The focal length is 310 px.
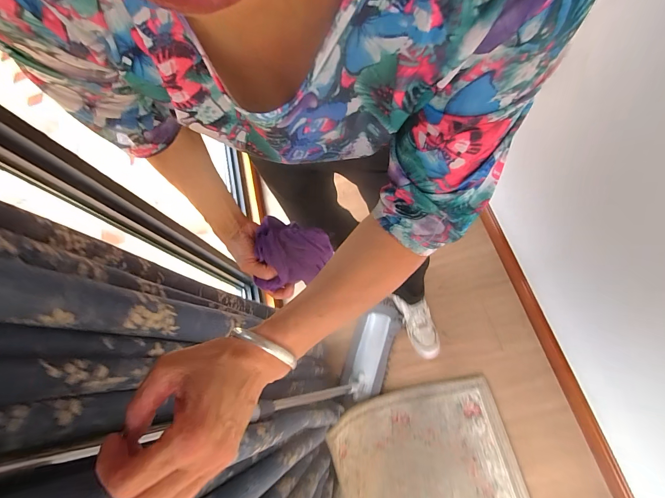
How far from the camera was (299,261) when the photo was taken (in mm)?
464

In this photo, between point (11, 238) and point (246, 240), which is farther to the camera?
point (246, 240)

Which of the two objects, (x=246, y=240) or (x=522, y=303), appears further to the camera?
(x=522, y=303)

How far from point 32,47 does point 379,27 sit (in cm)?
23.1

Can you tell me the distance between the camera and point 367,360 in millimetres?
1045

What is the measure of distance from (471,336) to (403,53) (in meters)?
1.029

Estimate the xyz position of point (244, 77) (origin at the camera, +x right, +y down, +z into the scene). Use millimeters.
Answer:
(-65, -127, 238)

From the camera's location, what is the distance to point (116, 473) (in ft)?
0.615

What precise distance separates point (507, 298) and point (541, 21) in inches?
40.68

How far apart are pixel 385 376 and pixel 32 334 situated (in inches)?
37.16

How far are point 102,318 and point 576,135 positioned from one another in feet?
3.671

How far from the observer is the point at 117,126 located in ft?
1.149

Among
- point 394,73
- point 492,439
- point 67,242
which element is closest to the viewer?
point 394,73

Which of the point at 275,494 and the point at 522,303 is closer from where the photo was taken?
the point at 275,494

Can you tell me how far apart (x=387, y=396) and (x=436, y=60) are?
1.002m

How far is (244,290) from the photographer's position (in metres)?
1.098

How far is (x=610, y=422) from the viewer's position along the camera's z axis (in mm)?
800

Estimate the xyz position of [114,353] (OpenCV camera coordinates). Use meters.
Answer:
(-0.221, 0.106, 0.316)

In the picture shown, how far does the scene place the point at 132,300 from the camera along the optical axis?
0.311 meters

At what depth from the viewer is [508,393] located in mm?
936

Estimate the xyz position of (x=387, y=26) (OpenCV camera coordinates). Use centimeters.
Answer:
(3.2, -12.8, 18.4)

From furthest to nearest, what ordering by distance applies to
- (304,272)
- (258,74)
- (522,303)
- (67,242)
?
(522,303), (304,272), (67,242), (258,74)

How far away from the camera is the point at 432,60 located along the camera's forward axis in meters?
0.195
